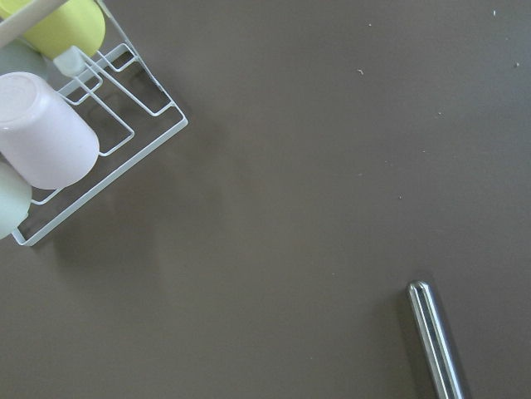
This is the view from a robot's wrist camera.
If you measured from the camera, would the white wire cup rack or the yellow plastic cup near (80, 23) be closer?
The yellow plastic cup
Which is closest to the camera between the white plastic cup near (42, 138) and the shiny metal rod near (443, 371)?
The white plastic cup
